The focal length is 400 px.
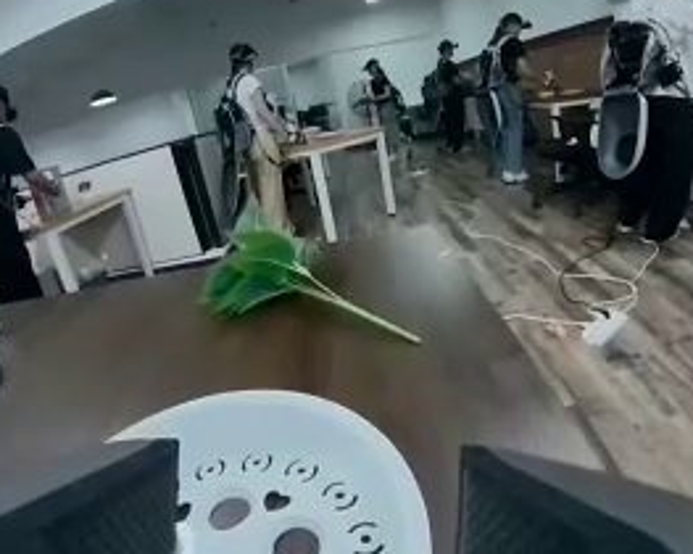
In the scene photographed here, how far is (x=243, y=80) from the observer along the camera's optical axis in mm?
2426

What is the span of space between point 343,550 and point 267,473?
7.5cm

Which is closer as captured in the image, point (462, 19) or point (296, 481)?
point (296, 481)

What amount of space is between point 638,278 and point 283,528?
80.41 inches

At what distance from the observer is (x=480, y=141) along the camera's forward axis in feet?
18.210

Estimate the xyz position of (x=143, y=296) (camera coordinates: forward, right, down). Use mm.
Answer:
(582, -319, 34)

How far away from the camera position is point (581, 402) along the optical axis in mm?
1144

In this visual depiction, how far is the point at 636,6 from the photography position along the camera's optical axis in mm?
1500

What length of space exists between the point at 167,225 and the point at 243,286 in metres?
2.713

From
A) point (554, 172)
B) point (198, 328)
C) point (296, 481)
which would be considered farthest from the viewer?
point (554, 172)

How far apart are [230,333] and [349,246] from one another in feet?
0.809

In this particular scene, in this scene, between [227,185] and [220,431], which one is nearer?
[220,431]

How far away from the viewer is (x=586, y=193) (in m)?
2.833

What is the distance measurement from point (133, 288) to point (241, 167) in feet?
7.535

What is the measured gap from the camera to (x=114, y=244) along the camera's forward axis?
9.292ft

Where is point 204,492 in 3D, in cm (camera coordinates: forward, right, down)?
(23.3, -9.0, 14.0)

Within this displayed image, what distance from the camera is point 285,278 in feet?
1.518

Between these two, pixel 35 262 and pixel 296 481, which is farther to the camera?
pixel 35 262

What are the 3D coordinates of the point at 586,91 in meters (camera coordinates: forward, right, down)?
(3.058, 2.156, -1.614)

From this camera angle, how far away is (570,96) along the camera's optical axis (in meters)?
2.980

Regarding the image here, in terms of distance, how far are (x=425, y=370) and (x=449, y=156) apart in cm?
537.4

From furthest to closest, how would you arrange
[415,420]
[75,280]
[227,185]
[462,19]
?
[462,19]
[227,185]
[75,280]
[415,420]

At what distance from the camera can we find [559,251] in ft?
6.807
